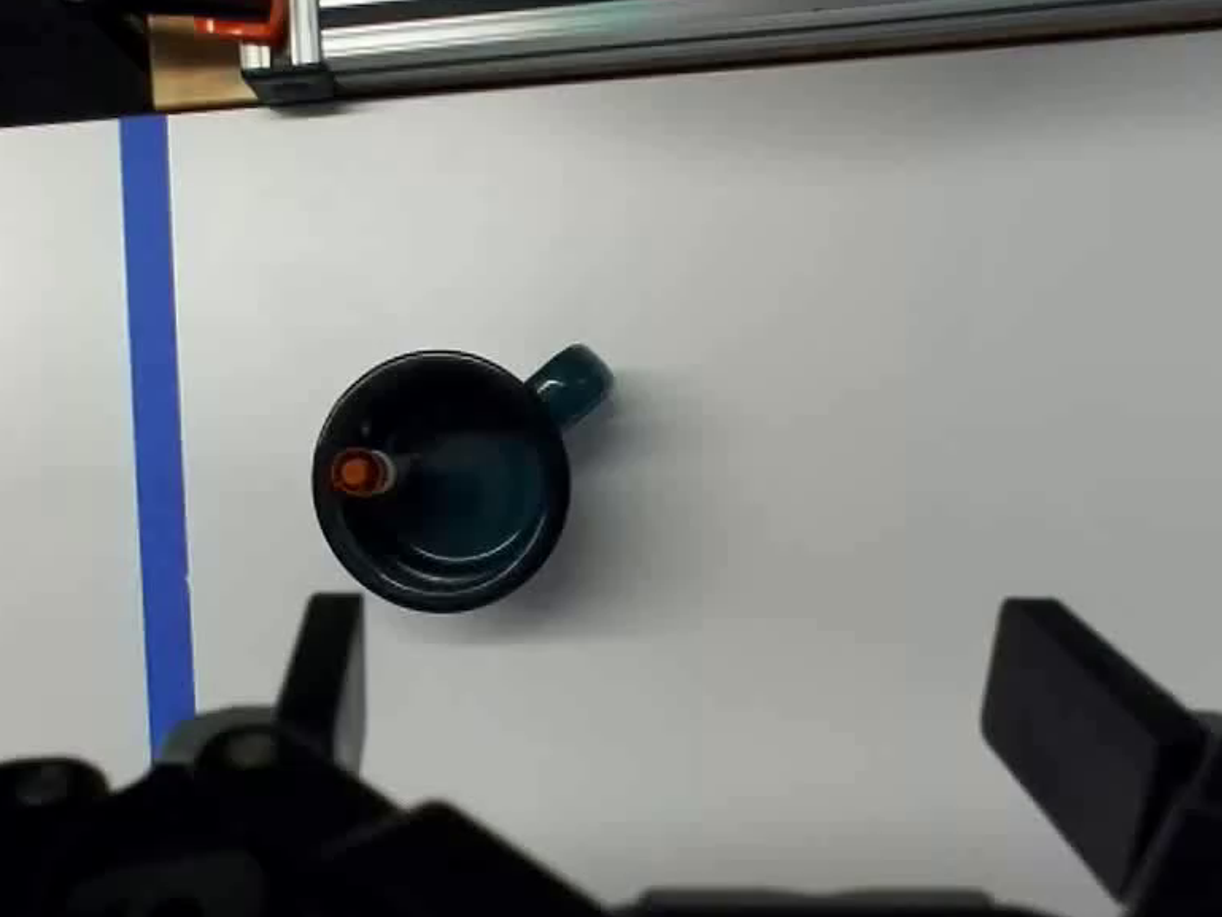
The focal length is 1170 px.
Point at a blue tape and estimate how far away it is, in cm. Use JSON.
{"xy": [148, 172], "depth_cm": 56.2}
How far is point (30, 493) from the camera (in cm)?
57.3
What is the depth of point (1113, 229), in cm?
51.8
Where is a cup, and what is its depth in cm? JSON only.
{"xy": [444, 517], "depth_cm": 54.2}
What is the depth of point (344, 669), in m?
0.134
